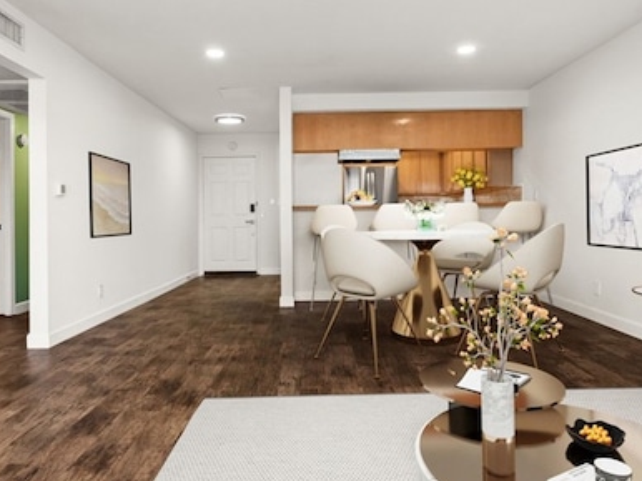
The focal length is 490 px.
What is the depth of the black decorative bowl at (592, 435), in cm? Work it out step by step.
Endpoints: (566, 429), (625, 435)
True size ~ 18.3 cm
Size in pixels = sqrt((625 - 566)**2 + (435 - 429)**2) = 59 px
Depth = focal length * true size / size in pixels = 490 * 18.3 / 59 = 152.0 cm
